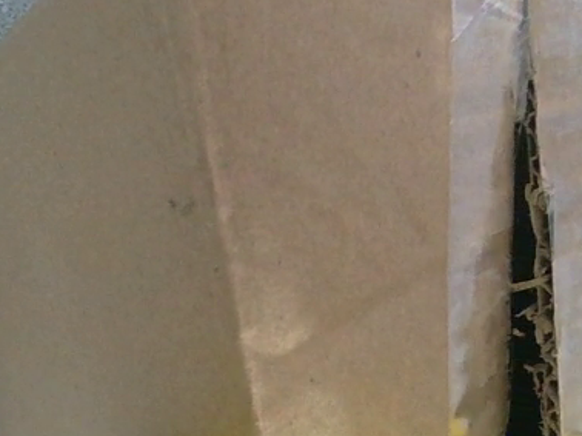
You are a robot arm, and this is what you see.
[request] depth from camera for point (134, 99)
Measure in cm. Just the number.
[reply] 7.2
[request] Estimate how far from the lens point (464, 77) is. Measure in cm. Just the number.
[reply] 9.6
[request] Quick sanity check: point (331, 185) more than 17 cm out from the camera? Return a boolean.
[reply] False
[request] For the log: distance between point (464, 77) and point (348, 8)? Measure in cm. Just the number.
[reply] 2.7
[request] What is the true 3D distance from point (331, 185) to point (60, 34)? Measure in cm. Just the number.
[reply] 4.2
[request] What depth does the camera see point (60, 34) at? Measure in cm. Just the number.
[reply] 8.2
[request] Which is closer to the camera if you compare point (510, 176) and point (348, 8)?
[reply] point (348, 8)
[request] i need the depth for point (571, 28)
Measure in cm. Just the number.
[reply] 11.1
